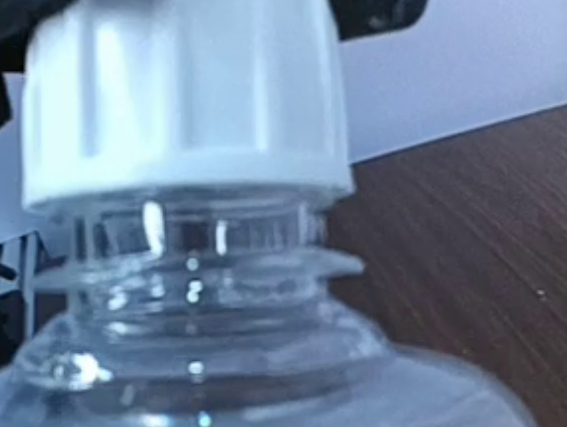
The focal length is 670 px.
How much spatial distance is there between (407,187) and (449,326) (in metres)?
0.206

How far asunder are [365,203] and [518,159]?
176mm

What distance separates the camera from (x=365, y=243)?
60.2 centimetres

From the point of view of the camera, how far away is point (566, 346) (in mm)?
455

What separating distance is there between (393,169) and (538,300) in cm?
24.6

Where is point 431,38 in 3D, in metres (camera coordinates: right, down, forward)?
(0.171, -0.202, 0.750)

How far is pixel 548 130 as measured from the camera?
0.728 metres

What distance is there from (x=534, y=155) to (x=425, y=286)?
243 mm

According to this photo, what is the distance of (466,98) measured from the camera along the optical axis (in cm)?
80.2

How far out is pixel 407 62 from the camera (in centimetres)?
75.5

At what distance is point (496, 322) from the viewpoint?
1.608 feet

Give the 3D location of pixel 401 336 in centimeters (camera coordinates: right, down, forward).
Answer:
(8.9, 9.0, 49.4)

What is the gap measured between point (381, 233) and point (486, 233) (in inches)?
3.78

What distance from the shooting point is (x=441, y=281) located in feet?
1.775

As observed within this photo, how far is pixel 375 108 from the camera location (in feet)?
2.519

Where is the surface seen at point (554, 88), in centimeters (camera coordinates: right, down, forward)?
(35.8, -17.1, 83.8)

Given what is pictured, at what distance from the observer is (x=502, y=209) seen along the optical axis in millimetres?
613
